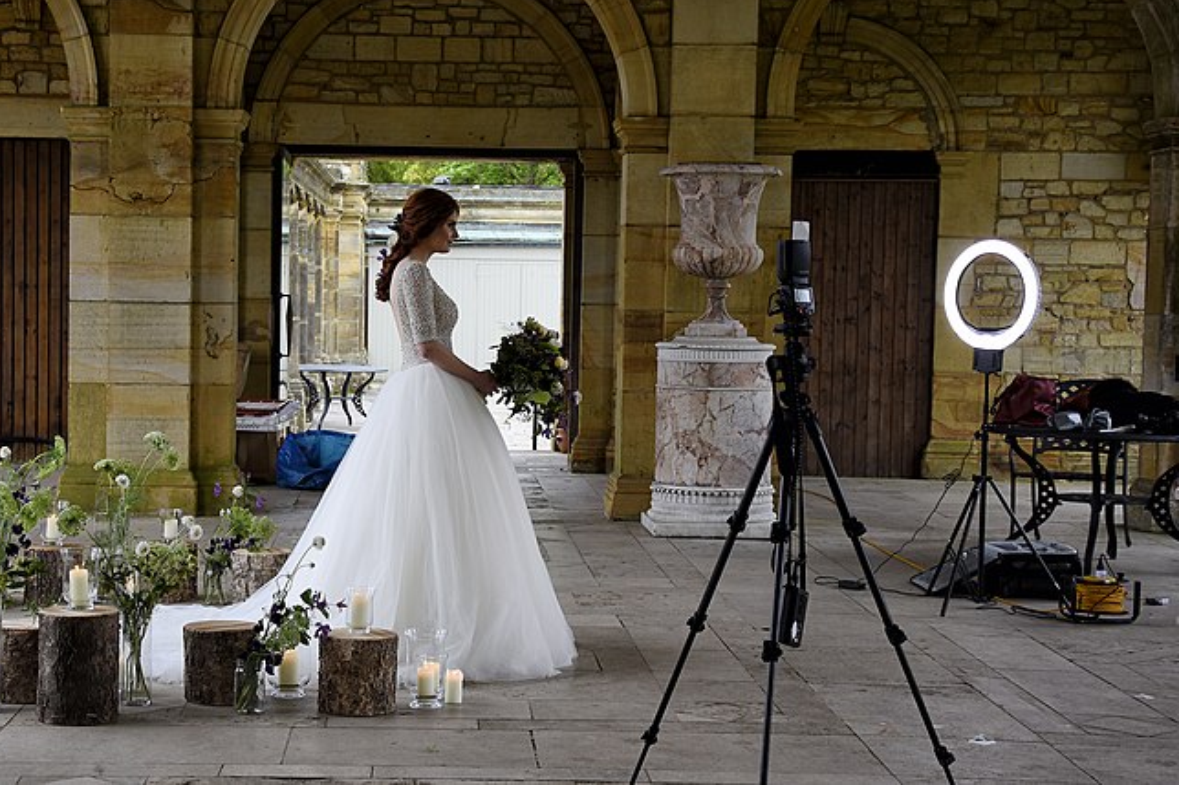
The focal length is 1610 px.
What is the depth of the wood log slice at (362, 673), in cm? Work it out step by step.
Opposite edges: (357, 630), (357, 717)
Physical size ≈ 25.7 cm
Size in pixels = 717 - 630 = 87 px
Distance from the camera = focal length * physical size / size in pixels = 1610 * 25.7 / 87 = 475.6 cm
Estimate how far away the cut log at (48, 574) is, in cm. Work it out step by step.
Opposite edges: (48, 544), (37, 611)
Physical size ≈ 25.8 cm
Size in pixels = sqrt((48 - 37)^2 + (611 - 544)^2) = 68 px
Distance from the camera = focal length * physical size / size in pixels = 1610 * 25.8 / 68 = 610.9 cm
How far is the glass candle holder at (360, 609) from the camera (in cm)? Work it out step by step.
Opposite edges: (357, 586), (360, 633)
Physical size ≈ 14.0 cm
Size in pixels = sqrt((360 - 357)^2 + (633 - 586)^2) = 47 px
Distance from the camera = focal length * physical size / size in pixels = 1610 * 14.0 / 47 = 479.6 cm
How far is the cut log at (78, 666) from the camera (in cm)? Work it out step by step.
Opposite edges: (78, 610), (78, 725)
Physical size ≈ 33.5 cm
Size in pixels = 725 - 610 = 115 px
Distance from the camera = focal length * physical size / size in pixels = 1610 * 33.5 / 115 = 469.0 cm
